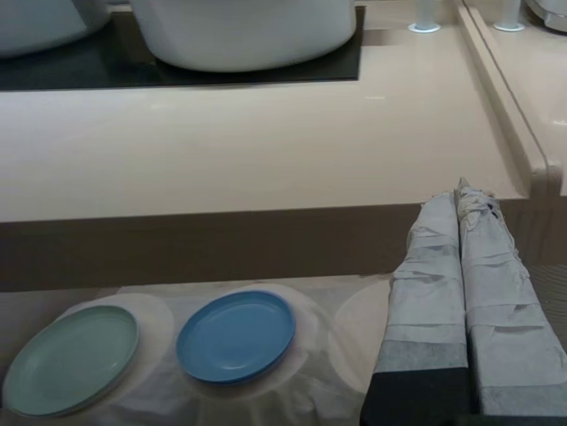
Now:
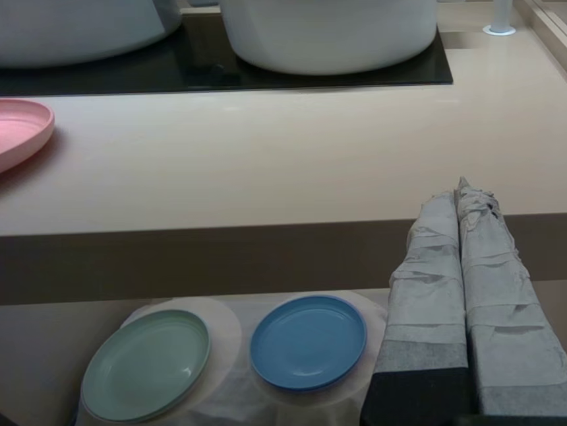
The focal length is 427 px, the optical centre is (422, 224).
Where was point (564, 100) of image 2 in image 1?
[463, 95]
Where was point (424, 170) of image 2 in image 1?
[302, 162]
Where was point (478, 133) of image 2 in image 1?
[367, 127]
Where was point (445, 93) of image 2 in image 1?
[349, 89]
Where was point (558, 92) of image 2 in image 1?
[460, 87]
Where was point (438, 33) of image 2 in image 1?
[360, 30]
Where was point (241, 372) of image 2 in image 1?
[168, 367]
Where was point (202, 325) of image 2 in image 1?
[133, 321]
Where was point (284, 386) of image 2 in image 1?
[207, 380]
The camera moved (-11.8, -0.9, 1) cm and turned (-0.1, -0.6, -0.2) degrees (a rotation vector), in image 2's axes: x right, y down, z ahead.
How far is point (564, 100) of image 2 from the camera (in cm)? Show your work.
Match in image 1: (463, 95)
Lens distortion: small
Without the rotation = (463, 95) rotated by (0.1, 0.6, 0.2) degrees = (468, 94)
Disparity in x = 468 - 564 = -96 px
Pixels from centre = 468 - 422 = 46 px
Depth = (focal length * move right - pixels from centre * move ahead) / disparity = (427 * (-11.8) - 46 * 1) / (-96) = (-5038.6 - 46) / (-96) = -5084.6 / (-96) = 53.0 cm
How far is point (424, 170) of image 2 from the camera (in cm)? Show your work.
Match in image 1: (302, 162)
Lens distortion: small
Without the rotation = (302, 162) rotated by (0.1, 0.6, 0.2) degrees = (307, 161)
Disparity in x = 307 - 424 = -117 px
Pixels from centre = 307 - 422 = -115 px
Depth = (focal length * move right - pixels from centre * move ahead) / disparity = (427 * (-11.8) - (-115) * 1) / (-117) = (-5038.6 - (-115)) / (-117) = -4923.6 / (-117) = 42.1 cm
